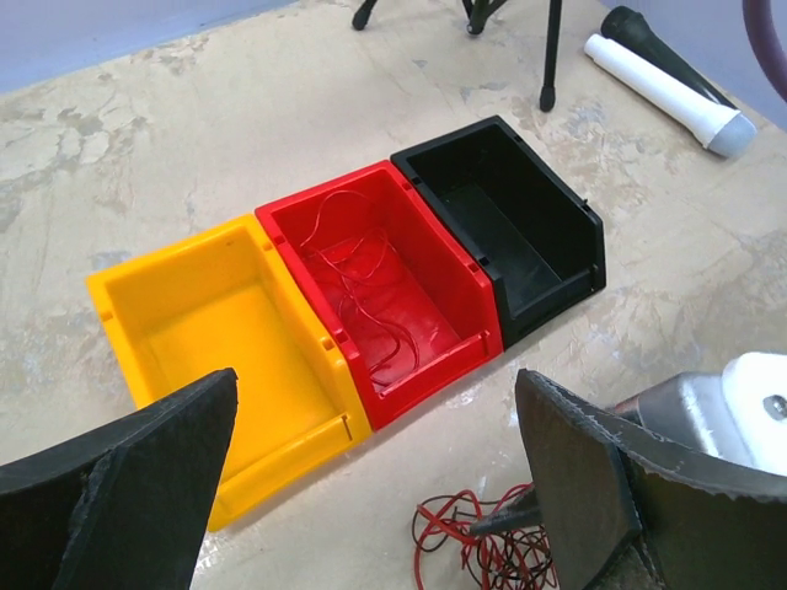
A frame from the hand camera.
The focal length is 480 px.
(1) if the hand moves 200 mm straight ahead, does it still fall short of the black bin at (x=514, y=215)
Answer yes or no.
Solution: yes
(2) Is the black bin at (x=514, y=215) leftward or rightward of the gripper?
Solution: right
